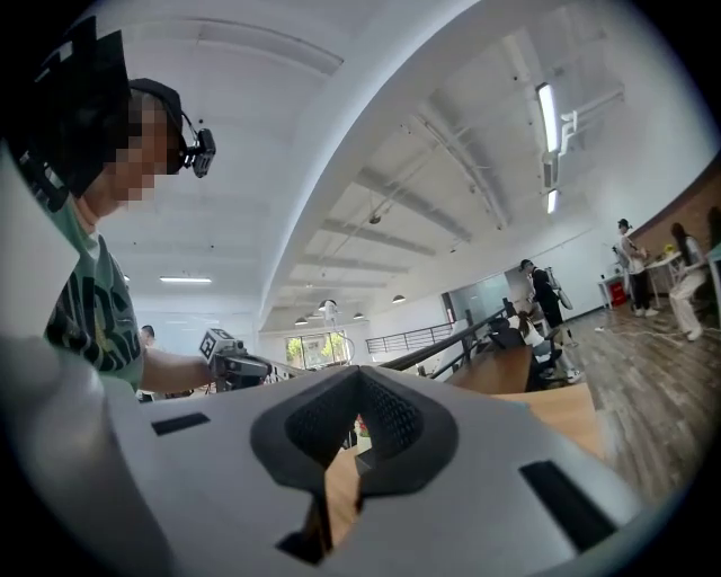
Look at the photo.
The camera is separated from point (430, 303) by 6.43 m.
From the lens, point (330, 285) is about 6.03 m away.
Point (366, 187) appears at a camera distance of 2.63 m.
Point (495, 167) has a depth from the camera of 2.33 m.
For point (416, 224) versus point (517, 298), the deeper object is point (517, 298).
